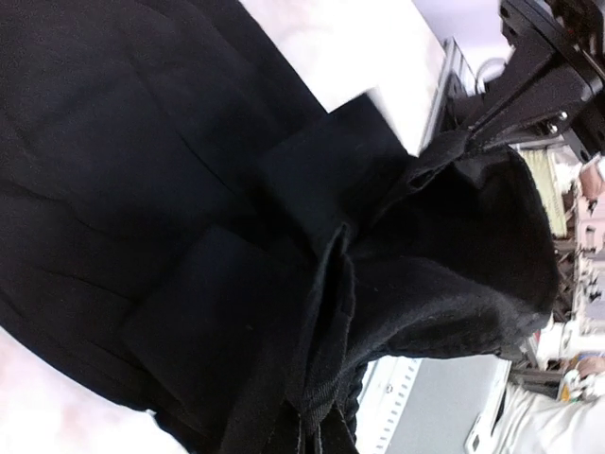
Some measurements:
camera-nearest of pixel (361, 88) and the black shirt at (321, 313) = black shirt at (321, 313)
camera-nearest of pixel (178, 14) and pixel (555, 412) = pixel (178, 14)
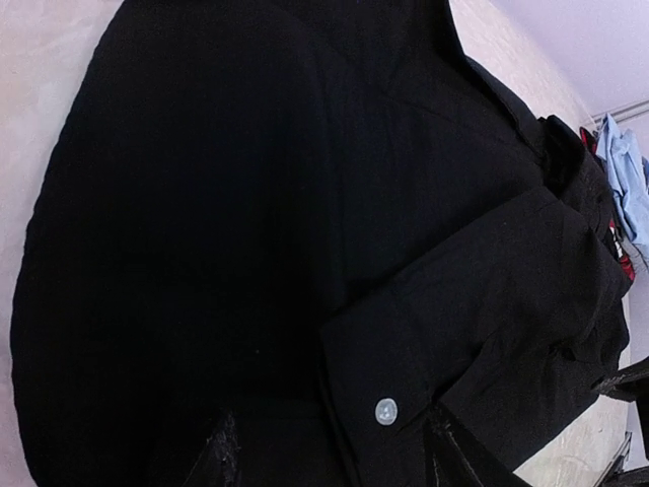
camera-nearest of pixel (330, 446) and the sleeve cuff at (406, 376) = pixel (330, 446)
camera-nearest of pixel (274, 249) and pixel (519, 178) = pixel (274, 249)
